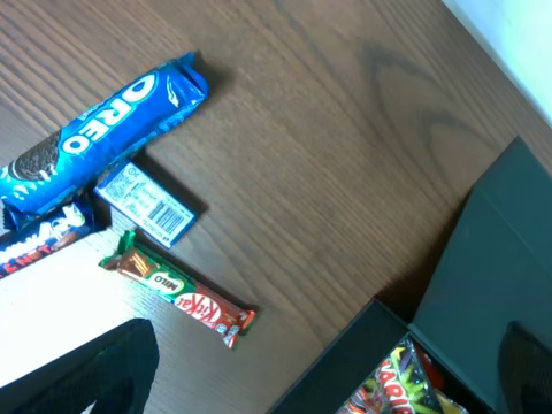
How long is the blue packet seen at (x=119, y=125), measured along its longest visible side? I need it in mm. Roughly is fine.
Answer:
173
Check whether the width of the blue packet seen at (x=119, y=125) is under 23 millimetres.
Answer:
Nope
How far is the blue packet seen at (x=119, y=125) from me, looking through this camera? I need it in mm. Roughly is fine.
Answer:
287
